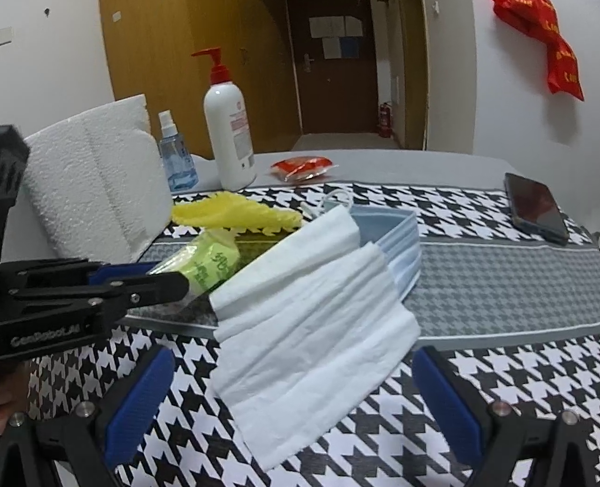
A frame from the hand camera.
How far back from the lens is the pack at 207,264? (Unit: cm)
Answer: Depth: 18.2 centimetres.
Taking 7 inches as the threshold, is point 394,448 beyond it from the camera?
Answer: No
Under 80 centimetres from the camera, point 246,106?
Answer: No
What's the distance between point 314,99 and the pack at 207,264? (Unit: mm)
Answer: Just about 3805 millimetres.
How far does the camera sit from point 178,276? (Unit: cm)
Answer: Somewhere near 16.1 centimetres.
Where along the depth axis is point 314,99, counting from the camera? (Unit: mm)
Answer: Somewhere near 3460 millimetres.
